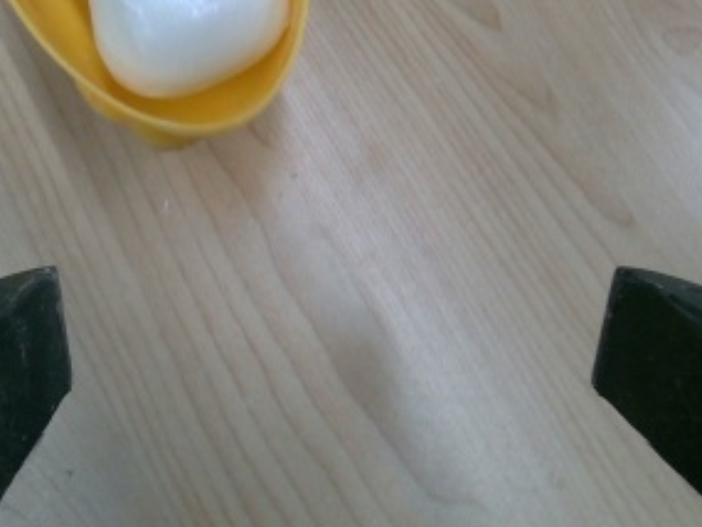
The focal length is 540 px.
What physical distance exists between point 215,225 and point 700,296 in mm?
131

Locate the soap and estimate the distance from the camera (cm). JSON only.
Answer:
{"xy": [185, 18], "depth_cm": 12.1}

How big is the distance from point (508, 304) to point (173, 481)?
121mm

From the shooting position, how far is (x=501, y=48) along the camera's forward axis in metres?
0.196

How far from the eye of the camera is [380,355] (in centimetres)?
17.5

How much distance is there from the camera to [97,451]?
0.157m

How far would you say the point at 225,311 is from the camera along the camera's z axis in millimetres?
169

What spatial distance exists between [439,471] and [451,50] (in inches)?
5.60

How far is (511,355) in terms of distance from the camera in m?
0.182

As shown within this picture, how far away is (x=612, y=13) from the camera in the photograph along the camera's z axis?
205 millimetres

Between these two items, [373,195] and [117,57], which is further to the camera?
[373,195]

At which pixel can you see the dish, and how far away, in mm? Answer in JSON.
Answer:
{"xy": [173, 107], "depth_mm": 130}

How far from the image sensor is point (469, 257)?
184mm

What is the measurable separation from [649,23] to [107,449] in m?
0.238

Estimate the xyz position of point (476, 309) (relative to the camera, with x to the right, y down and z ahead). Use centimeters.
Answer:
(4.0, 1.5, 18.2)

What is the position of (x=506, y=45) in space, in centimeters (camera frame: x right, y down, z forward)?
(5.4, -7.8, 19.6)

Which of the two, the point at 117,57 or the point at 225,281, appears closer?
the point at 117,57

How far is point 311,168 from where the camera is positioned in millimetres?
179
